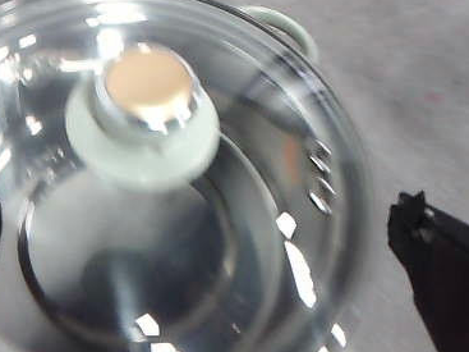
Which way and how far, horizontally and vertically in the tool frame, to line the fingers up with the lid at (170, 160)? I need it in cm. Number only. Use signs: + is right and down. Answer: (-1.3, 4.7)
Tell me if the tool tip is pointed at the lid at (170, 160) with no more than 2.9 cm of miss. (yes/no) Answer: no
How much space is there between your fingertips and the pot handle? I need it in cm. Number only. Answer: 29.0
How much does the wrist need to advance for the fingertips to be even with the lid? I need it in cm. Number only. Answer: 12.2
